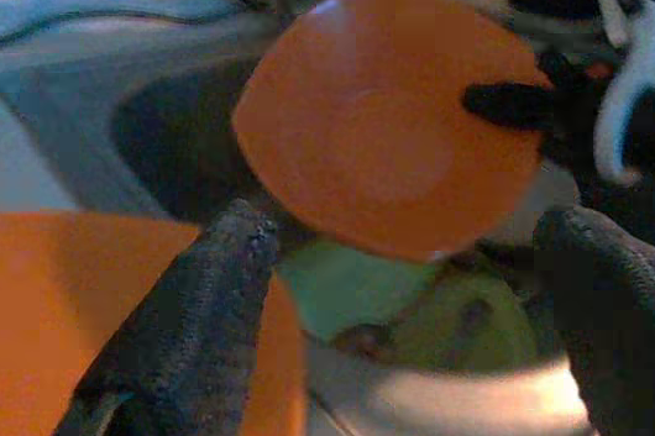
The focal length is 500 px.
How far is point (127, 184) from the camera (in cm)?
28.0
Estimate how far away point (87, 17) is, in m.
0.41
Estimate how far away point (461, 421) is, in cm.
18.6
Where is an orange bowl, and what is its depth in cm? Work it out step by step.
Position in the image: (381, 130)
Edges: (277, 42), (518, 200)
Size in pixels = √((518 − 277)² + (200 − 42)²) = 288 px
True size ≈ 17.5 cm
Distance from the camera = focal length × true size / size in pixels = 500 × 17.5 / 288 = 30.4 cm
